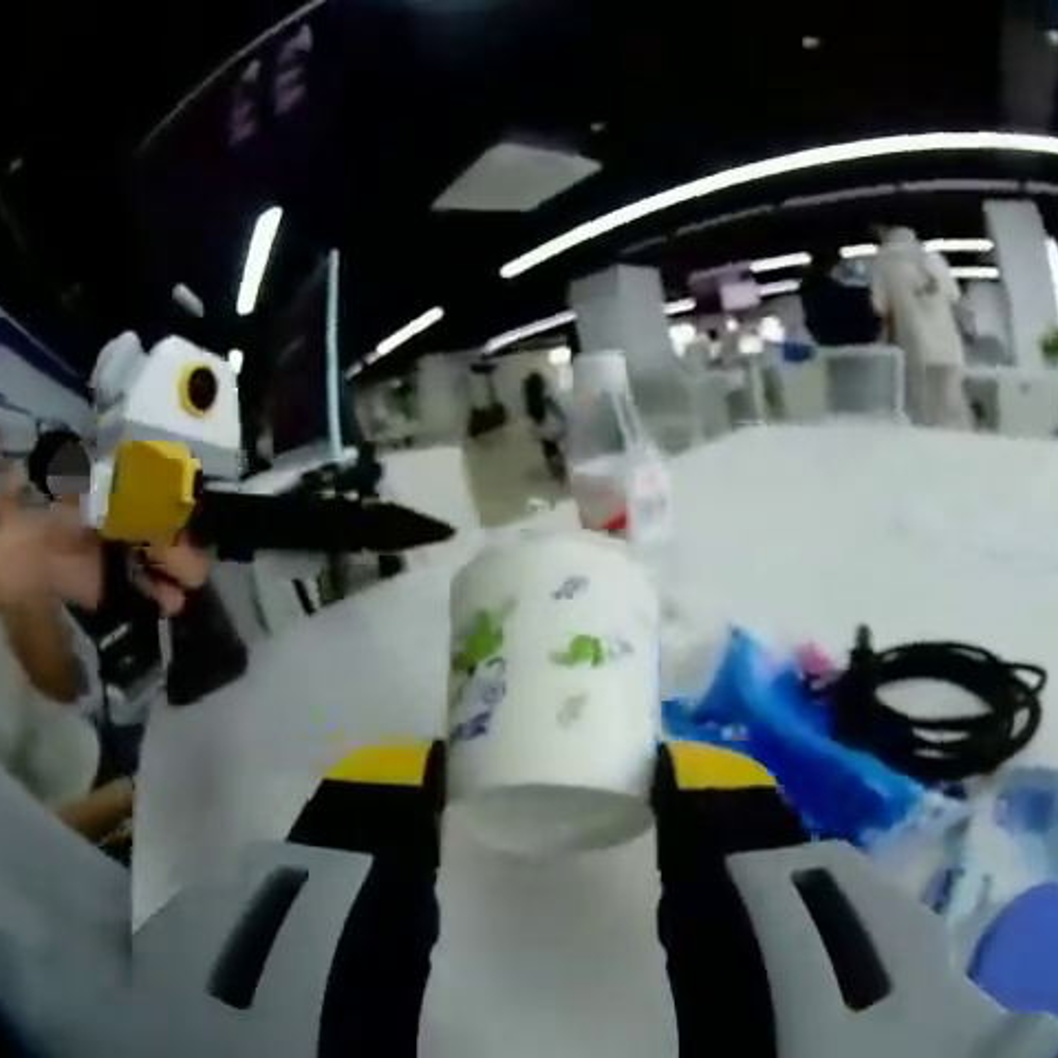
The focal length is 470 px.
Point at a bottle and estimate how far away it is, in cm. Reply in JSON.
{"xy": [620, 483], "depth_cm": 26.0}
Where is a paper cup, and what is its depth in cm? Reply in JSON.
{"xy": [552, 688], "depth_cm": 9.7}
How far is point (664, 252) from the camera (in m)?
4.771
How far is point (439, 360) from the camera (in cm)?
532.9
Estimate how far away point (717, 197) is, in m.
3.586
